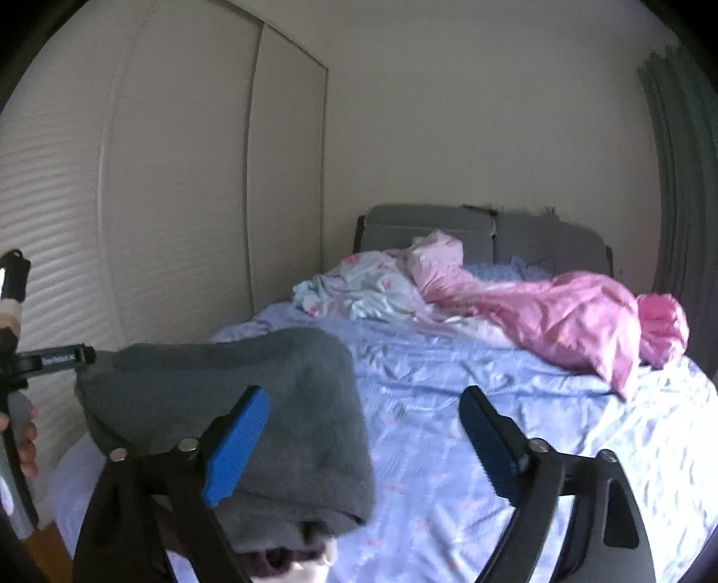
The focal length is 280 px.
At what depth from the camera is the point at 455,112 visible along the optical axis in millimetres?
1604

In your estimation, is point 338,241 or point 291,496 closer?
point 291,496

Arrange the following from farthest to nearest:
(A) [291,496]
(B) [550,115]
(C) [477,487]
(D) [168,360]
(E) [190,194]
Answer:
1. (B) [550,115]
2. (E) [190,194]
3. (C) [477,487]
4. (D) [168,360]
5. (A) [291,496]

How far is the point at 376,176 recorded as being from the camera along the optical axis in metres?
1.950

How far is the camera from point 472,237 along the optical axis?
1.633m

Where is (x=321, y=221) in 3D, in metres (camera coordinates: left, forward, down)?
(0.347, 2.209, -0.728)

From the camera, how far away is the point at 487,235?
1617 millimetres

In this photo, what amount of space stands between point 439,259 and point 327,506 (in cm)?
99.8

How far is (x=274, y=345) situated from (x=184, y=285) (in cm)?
111.5

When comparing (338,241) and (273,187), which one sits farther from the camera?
(338,241)

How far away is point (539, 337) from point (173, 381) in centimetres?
70.0

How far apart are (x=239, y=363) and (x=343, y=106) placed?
2364mm

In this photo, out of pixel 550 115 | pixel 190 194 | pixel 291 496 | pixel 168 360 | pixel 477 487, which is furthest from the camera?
pixel 550 115

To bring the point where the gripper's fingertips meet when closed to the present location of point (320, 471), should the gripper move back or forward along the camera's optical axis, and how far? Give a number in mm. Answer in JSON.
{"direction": "forward", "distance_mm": 46}

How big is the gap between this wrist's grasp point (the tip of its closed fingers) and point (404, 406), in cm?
36.7

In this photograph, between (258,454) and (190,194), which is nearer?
(258,454)

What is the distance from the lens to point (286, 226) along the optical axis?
5.805ft

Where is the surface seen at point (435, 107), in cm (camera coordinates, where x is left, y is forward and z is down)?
(-54.9, 163.9, -153.4)

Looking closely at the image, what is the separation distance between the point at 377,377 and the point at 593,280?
0.776 meters

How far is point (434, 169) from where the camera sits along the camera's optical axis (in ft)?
5.903

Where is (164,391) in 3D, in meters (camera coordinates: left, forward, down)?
(0.181, 0.195, 0.075)

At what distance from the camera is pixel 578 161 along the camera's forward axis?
1367 millimetres

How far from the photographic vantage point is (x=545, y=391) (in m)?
0.453

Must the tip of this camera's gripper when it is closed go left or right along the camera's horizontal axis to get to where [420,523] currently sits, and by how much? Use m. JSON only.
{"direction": "right", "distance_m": 0.069}

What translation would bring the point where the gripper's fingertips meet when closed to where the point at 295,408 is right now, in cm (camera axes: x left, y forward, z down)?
(5.9, 9.0, 4.8)

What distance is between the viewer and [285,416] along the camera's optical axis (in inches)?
8.28

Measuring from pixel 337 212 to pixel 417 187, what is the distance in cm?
67.1
